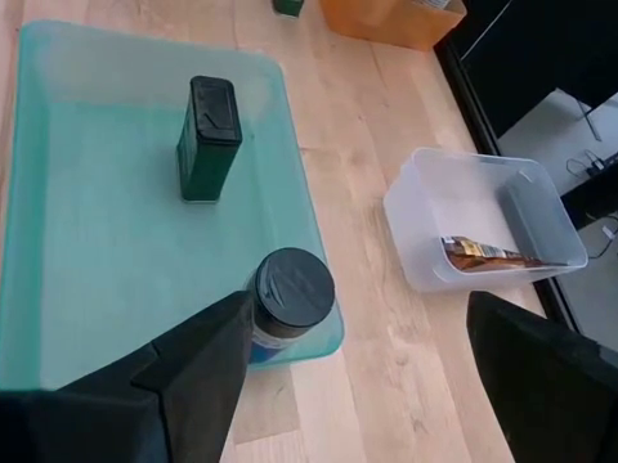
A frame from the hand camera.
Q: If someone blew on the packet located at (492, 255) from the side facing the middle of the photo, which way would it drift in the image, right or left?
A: Right.
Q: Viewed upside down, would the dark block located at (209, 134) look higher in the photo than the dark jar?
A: No.
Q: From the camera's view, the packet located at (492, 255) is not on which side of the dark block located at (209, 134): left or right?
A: Left.
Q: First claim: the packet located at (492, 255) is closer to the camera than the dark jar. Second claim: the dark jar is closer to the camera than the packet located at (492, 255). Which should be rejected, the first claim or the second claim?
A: The first claim.
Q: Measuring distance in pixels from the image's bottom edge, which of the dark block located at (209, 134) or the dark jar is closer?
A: The dark jar.
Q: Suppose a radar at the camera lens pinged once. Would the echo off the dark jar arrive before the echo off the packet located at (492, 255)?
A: Yes.
